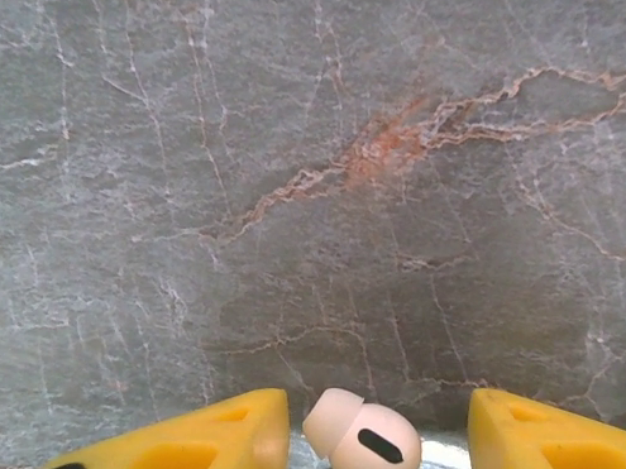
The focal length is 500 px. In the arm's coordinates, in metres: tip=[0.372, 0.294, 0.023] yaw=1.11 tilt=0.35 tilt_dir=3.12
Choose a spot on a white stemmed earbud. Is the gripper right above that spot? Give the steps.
White stemmed earbud: at (369, 444)
Going straight down, the gripper lands at: (378, 410)
Error right in the picture ≈ 0.000 m
Error up in the picture ≈ -0.001 m
Picture right, in the arm's axes = (cos(yaw), sin(yaw)) = (cos(1.11), sin(1.11)) = (0.445, 0.896)
Picture up, in the arm's axes = (-sin(yaw), cos(yaw)) = (-0.896, 0.445)
Move = error right × picture right + error up × picture up = 0.000 × (0.445, 0.896) + (-0.001) × (-0.896, 0.445) = (0.001, 0.000) m
Target = tip + move = (0.372, 0.294) + (0.001, 0.000) = (0.373, 0.294) m
Length of the move = √(0.001² + 0.000²) = 0.001 m
Lined up (within 0.02 m)? 0.001 < 0.02, so yes
